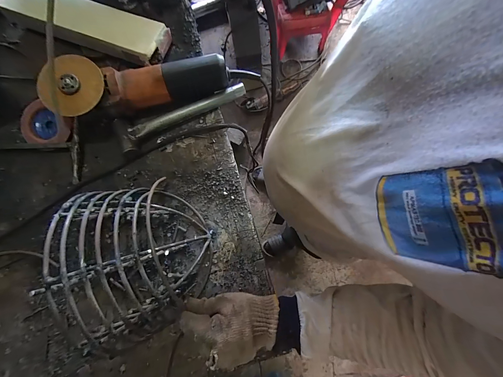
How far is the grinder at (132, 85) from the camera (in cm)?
39.2
